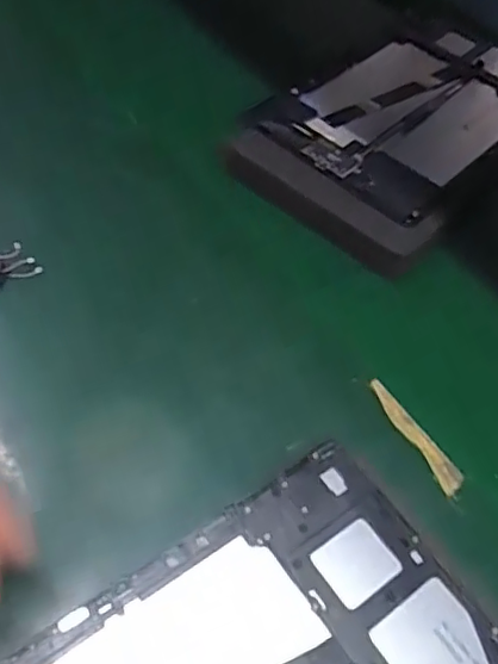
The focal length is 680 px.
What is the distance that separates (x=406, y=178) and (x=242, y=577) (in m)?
0.28

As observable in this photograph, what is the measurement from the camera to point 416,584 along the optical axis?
0.979 ft

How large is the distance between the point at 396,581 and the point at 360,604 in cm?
2.0

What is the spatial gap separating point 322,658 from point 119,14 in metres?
1.14

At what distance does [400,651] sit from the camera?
0.927ft

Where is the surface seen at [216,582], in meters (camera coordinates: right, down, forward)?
(-0.014, 0.109, 0.300)

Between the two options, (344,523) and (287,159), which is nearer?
(344,523)

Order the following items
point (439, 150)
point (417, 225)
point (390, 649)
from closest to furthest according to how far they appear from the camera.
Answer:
point (390, 649)
point (417, 225)
point (439, 150)

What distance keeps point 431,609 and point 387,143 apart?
31.3 centimetres

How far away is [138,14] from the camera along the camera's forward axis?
1160 mm

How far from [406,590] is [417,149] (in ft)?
1.01

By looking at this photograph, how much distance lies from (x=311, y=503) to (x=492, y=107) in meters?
0.36

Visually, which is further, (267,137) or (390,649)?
(267,137)

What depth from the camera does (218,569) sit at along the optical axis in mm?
301

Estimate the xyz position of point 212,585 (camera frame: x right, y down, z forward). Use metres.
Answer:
(-0.016, 0.110, 0.298)

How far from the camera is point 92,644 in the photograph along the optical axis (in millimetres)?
276

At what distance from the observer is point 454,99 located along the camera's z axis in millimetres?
519

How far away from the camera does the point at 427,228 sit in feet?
1.43

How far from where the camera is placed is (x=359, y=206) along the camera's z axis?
44.9cm

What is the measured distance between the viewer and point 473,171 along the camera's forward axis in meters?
0.48

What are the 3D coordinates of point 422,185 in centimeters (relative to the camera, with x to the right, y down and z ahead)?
(11.6, -9.9, 45.3)

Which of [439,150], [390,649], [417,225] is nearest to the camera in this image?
[390,649]

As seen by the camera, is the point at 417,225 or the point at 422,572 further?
the point at 417,225
